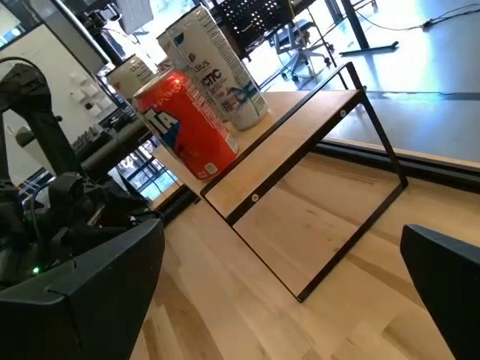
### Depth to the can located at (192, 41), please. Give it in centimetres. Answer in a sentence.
Along the camera's viewing axis, the can located at (192, 41) is 37.7 cm out.

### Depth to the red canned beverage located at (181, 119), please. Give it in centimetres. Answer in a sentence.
Along the camera's viewing axis, the red canned beverage located at (181, 119) is 33.5 cm out.

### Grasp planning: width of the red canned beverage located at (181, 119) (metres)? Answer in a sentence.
For the red canned beverage located at (181, 119), the width is 0.066 m.

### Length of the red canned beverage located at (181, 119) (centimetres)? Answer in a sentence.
A ruler laid along the red canned beverage located at (181, 119) would read about 12.0 cm.

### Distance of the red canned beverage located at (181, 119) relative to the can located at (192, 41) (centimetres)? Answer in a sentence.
Going straight from the can located at (192, 41) to the red canned beverage located at (181, 119) covers 10.8 cm.

